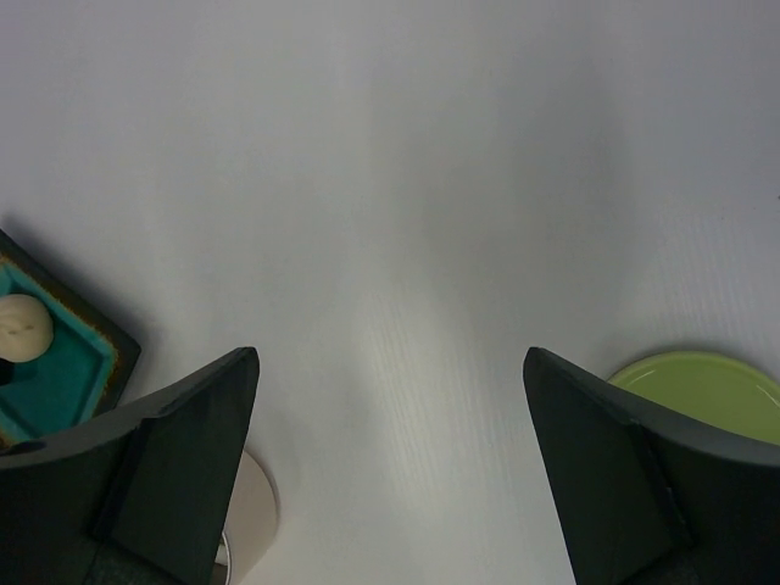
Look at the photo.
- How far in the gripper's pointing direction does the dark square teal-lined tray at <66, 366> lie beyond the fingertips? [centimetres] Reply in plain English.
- The approach-axis offset between the TCP and the dark square teal-lined tray at <66, 366> is 14.5 cm.
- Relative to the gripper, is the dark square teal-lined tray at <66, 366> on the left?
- Yes.
